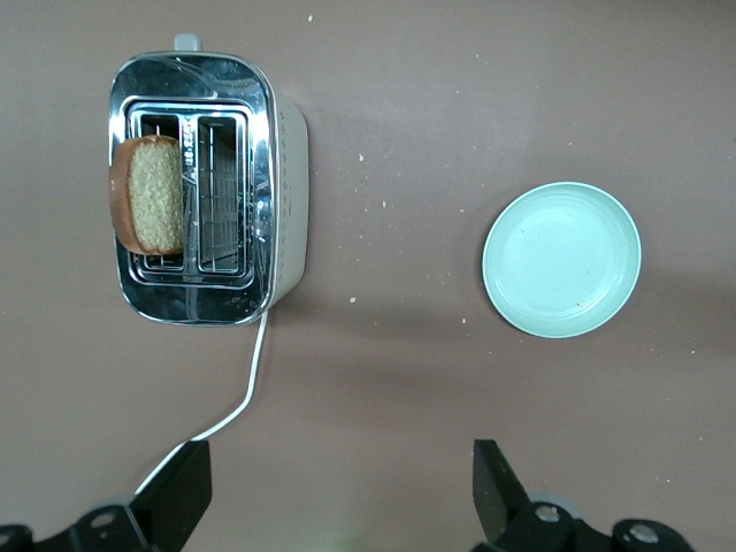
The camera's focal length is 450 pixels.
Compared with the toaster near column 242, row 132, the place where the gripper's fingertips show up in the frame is lower.
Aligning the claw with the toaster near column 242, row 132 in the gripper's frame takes 103 mm left and 171 mm up.
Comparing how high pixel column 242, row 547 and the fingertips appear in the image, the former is lower.
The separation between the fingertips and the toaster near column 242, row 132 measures 312 mm.
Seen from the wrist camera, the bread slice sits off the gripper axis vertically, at 106 mm up.
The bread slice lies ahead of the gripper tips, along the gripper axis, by 225 mm.
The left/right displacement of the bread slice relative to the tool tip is 183 mm left.
